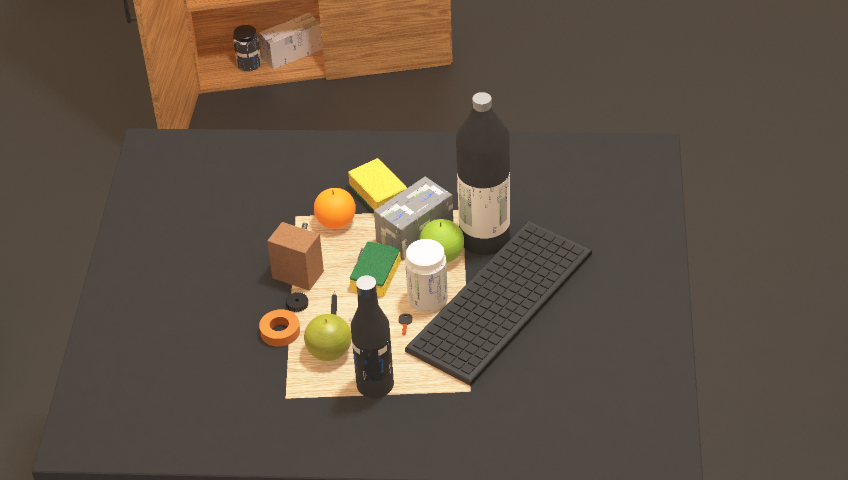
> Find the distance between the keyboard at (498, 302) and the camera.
Close to 2.88 m.
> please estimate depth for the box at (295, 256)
About 2.90 m from the camera.
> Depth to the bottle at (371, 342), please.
Looks like 2.68 m.
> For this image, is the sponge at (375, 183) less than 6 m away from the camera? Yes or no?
yes
